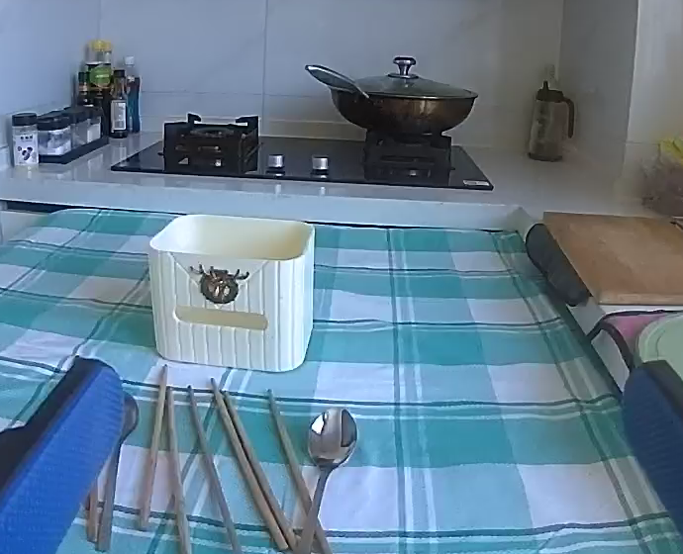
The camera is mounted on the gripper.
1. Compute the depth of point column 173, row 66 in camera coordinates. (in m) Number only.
1.519
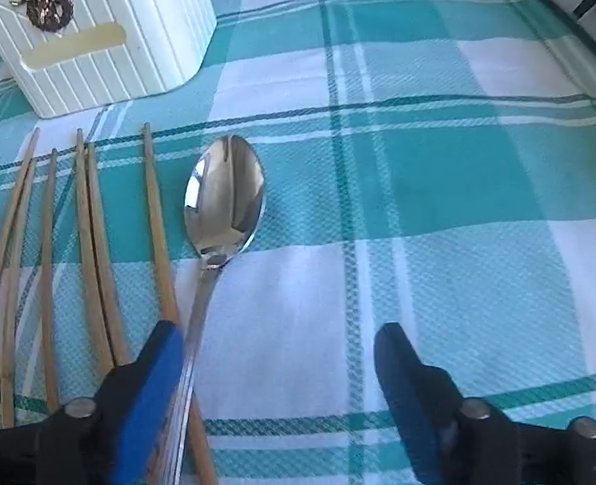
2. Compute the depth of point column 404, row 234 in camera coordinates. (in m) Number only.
0.177
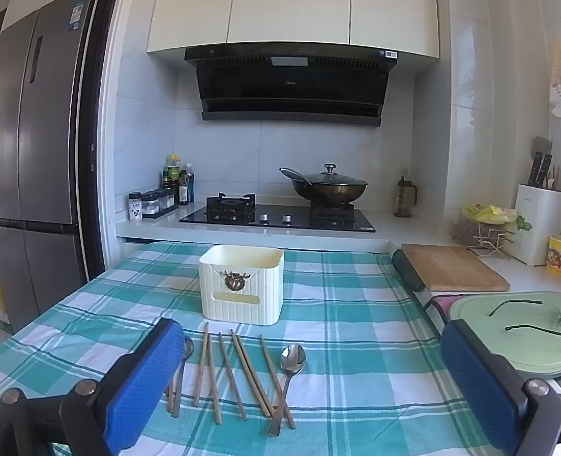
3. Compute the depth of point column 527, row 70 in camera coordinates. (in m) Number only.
0.727
